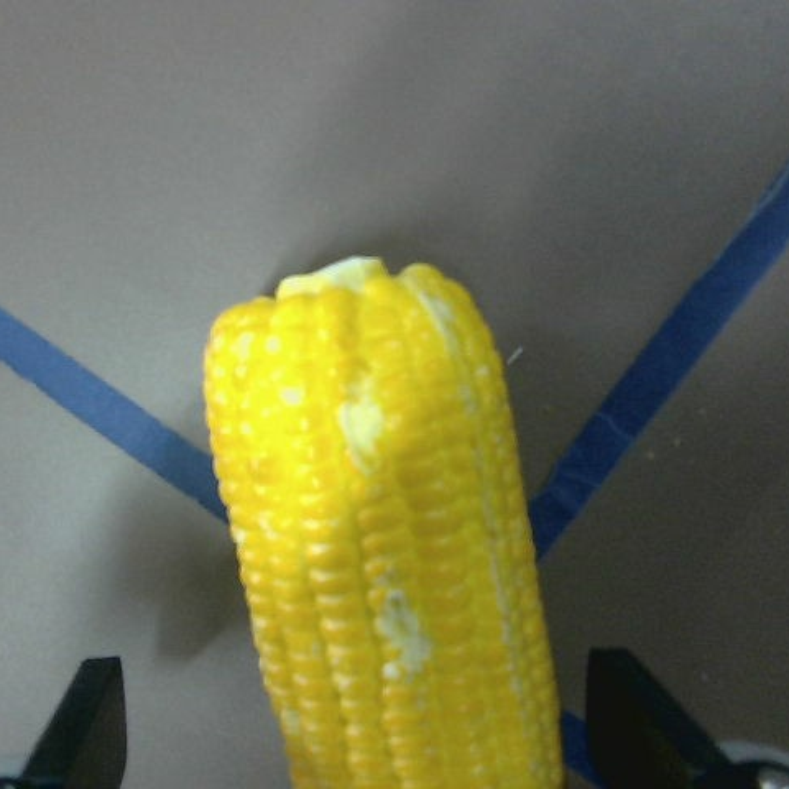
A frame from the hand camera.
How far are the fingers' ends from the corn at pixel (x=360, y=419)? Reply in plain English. Straight-line range from the fingertips to the corn at pixel (x=360, y=419): 75 mm.
